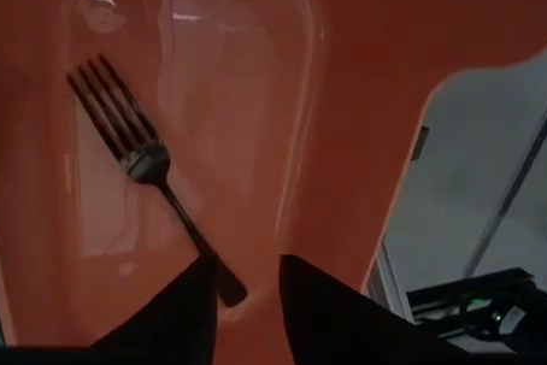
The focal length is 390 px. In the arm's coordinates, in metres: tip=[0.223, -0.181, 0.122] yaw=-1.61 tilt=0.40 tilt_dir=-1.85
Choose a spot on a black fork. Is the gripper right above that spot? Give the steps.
Black fork: pixel (152, 177)
Where the gripper would land: (146, 146)
Offset right in the picture ≈ 0.003 m
Offset up in the picture ≈ -0.020 m
Picture right, in the arm's axes = (cos(yaw), sin(yaw)) = (cos(-1.61), sin(-1.61)) = (-0.039, -0.999)
Picture up, in the arm's axes = (-sin(yaw), cos(yaw)) = (0.999, -0.039)
Move = offset right × picture right + offset up × picture up = 0.003 × (-0.039, -0.999) + (-0.020) × (0.999, -0.039) = (-0.020, -0.002) m
Goal = tip + move = (0.223, -0.181) + (-0.020, -0.002) = (0.203, -0.183) m
Distance to move = √((-0.020)² + (-0.002)²) = 0.02010 m
Lined up (within 0.02 m)? 0.02010 ≥ 0.02, so no
